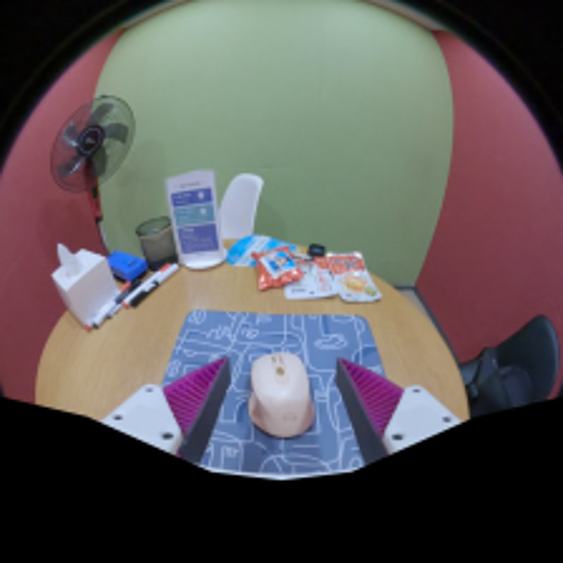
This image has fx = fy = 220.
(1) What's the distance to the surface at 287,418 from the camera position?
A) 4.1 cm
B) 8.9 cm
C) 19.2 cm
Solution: C
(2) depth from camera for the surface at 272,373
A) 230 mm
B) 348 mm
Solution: A
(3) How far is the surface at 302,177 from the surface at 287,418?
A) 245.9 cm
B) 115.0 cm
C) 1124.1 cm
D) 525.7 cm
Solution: B
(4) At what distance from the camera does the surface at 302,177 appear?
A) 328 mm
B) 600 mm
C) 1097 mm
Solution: C
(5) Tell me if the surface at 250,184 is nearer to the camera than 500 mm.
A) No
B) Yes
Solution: A
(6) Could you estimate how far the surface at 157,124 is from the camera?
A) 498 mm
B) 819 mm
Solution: B
